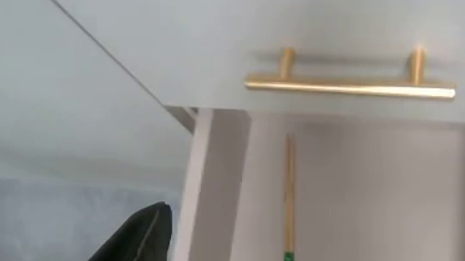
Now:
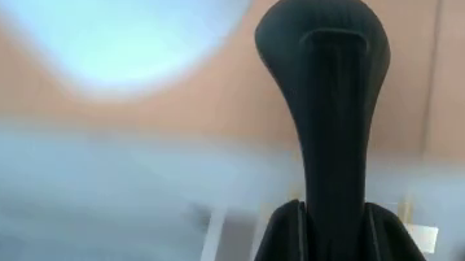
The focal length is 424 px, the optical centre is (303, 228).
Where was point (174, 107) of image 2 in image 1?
out of view
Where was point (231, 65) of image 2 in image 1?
out of view
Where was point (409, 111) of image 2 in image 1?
out of view
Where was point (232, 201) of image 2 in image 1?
[218, 78]
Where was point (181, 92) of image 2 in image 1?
out of view
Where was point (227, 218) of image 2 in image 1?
[215, 110]
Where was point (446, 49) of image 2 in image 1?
out of view
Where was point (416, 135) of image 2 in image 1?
out of view
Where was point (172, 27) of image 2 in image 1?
out of view
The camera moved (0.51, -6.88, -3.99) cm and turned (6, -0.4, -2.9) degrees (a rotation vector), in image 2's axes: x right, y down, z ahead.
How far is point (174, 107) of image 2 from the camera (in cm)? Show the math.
Same point in image 1: out of view, so can't triangulate
Estimated depth ≈ 27.4 cm
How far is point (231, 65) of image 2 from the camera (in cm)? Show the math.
Same point in image 1: out of view, so can't triangulate
Estimated depth ≈ 27.8 cm
